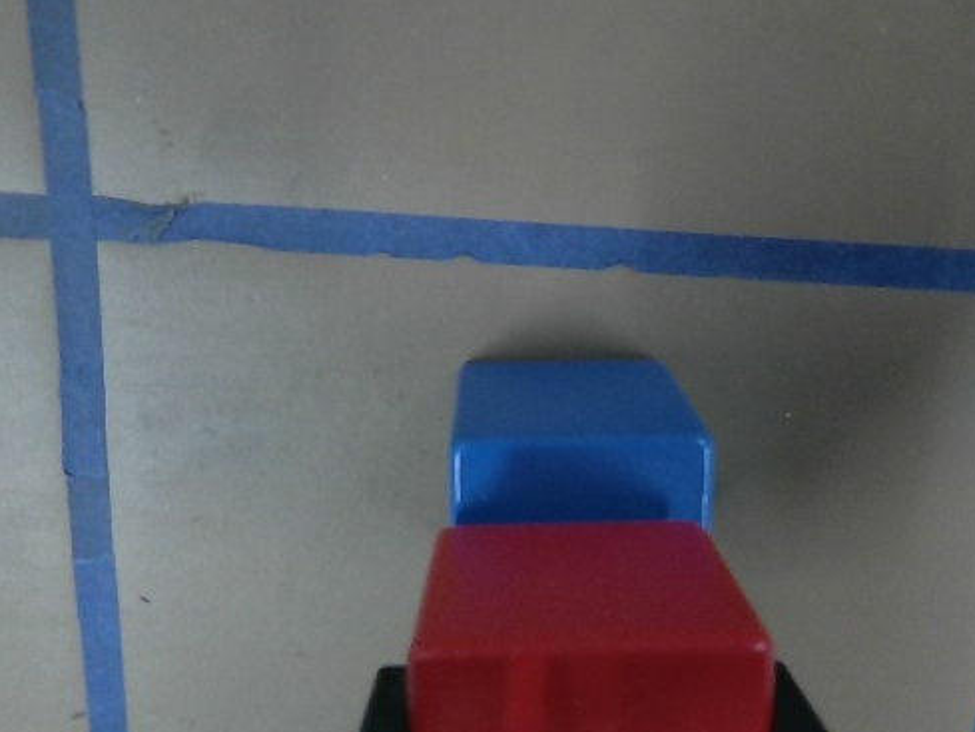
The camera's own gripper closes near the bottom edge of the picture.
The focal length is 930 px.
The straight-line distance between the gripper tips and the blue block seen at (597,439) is 1.9 in.
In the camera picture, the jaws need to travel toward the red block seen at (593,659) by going up.
